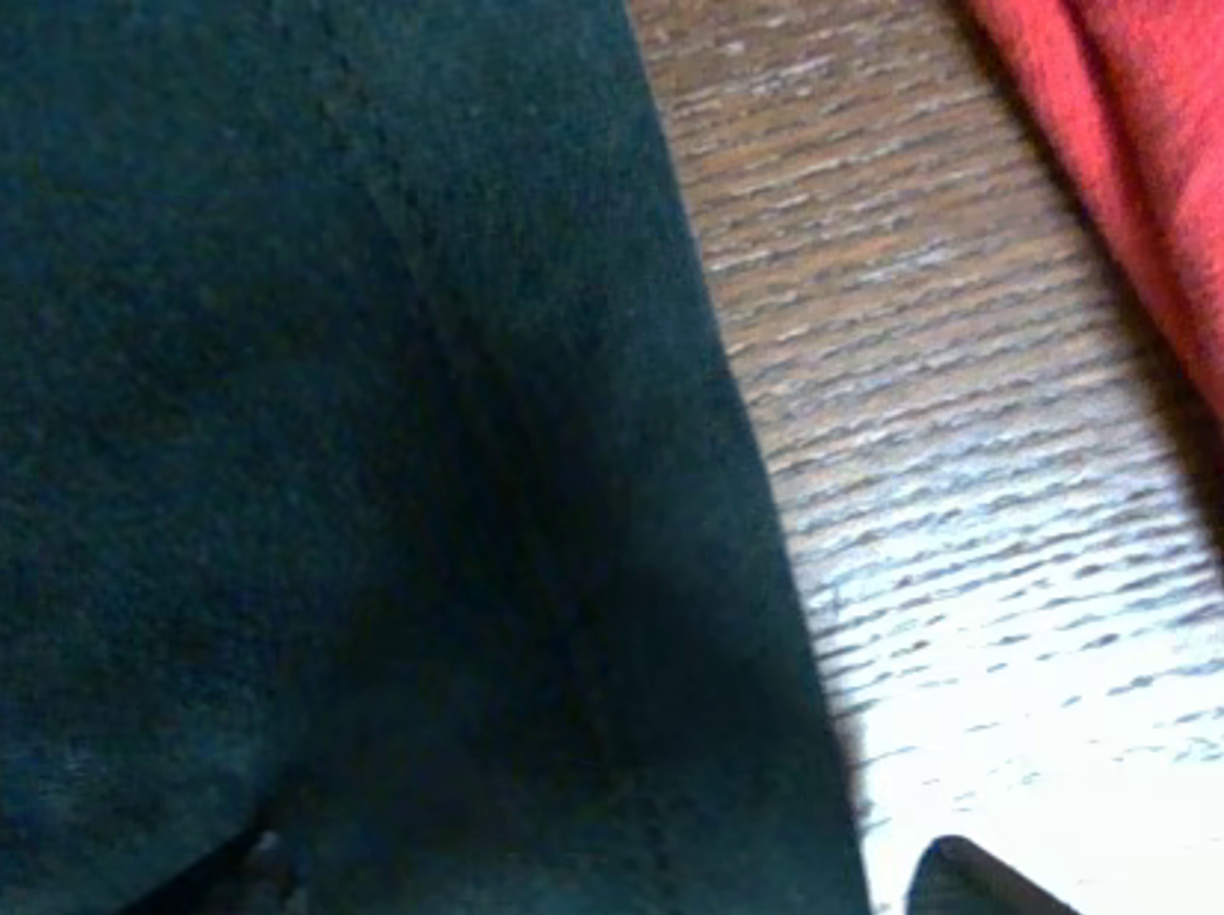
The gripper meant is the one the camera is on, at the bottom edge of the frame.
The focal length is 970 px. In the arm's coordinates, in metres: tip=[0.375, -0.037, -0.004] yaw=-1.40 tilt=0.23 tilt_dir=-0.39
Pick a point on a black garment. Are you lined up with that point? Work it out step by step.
Black garment: at (214, 498)
Spot straight below the gripper: (591, 855)
Gap right in the image ≈ -0.035 m
Gap up in the image ≈ 0.038 m
Image right, in the arm's axes = (cos(yaw), sin(yaw)) = (cos(-1.40), sin(-1.40)) = (0.170, -0.985)
Image up, in the arm's axes = (-sin(yaw), cos(yaw)) = (0.985, 0.170)
Move = gap right * image right + gap up * image up = -0.035 * (0.170, -0.985) + 0.038 * (0.985, 0.170) = (0.031, 0.041) m
Target = tip + move = (0.375, -0.037) + (0.031, 0.041) = (0.406, 0.004) m
Distance to move = sqrt(0.031^2 + 0.041^2) = 0.051 m
Lined up (within 0.02 m)? 0.051 >= 0.02, so no
